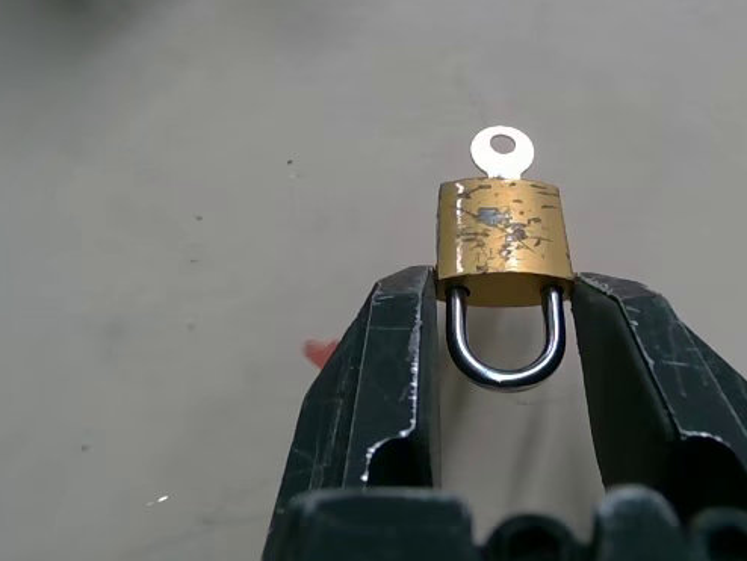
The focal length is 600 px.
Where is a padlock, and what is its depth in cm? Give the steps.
Location: (504, 248)
Edge pixels: (437, 259), (569, 259)
Apparent size = 569 - 437 = 132 px
Real size: about 2.4 cm
Distance = focal length * real size / apparent size = 600 * 2.4 / 132 = 10.9 cm
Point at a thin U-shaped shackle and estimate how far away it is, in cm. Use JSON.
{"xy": [487, 377], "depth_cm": 10.1}
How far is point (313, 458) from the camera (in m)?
0.06
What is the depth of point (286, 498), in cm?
6.0
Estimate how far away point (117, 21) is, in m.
0.17
